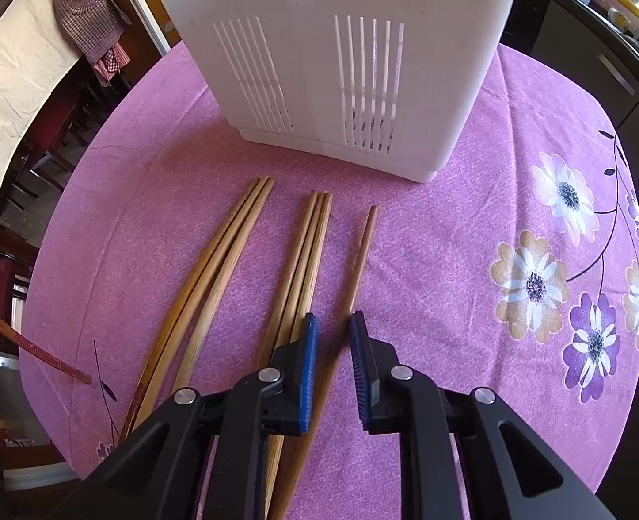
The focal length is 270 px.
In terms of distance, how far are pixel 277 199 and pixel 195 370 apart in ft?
0.35

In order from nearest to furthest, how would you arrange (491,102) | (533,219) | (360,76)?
(360,76), (533,219), (491,102)

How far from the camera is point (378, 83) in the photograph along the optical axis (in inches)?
3.46

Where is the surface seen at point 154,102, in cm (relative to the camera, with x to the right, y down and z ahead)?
(-17.7, -16.5, 21.3)

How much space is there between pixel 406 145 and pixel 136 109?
11.32 inches

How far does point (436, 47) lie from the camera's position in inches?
2.41

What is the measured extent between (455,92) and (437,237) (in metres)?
0.08

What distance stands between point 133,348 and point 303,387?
5.22 inches

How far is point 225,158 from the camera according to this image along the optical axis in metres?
0.17

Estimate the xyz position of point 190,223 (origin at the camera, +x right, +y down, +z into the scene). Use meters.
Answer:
(-0.082, -0.023, 0.158)

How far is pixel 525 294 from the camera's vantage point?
118 millimetres

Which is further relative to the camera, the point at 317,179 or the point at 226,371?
the point at 317,179

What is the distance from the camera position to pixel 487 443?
47 mm

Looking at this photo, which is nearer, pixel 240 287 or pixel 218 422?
pixel 218 422

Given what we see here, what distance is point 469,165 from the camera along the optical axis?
146mm

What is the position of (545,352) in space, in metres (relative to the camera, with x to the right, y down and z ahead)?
(0.127, 0.053, 0.108)

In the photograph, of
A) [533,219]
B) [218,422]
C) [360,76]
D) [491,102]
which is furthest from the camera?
[491,102]

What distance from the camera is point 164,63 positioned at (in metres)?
0.24

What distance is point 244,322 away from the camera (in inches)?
5.35

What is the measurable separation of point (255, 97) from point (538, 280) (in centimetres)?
18.7

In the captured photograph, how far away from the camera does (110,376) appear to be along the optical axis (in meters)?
0.14

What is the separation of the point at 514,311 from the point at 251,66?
0.18m

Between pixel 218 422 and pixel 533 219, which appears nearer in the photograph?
pixel 218 422
